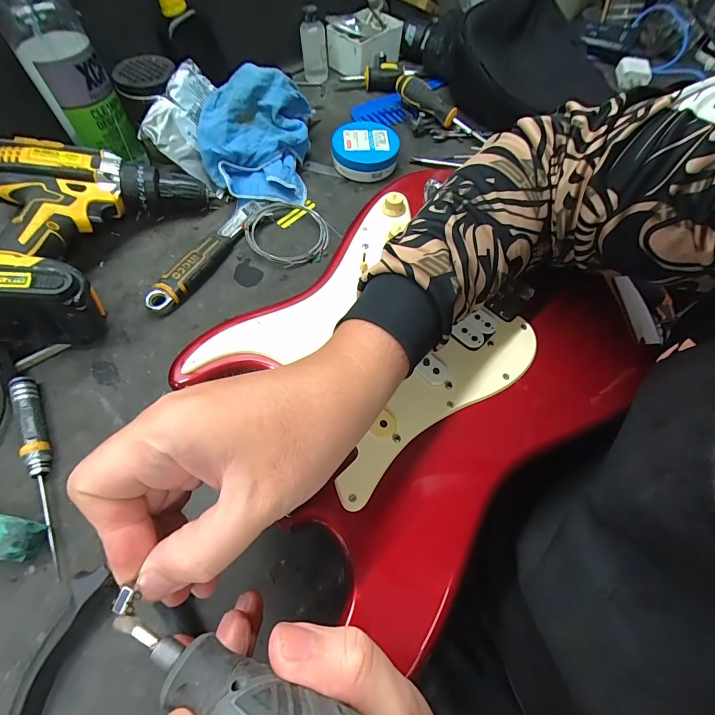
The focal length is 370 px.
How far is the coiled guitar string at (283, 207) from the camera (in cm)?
41.3
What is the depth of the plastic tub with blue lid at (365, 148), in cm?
47.1
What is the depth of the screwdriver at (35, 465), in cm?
29.1
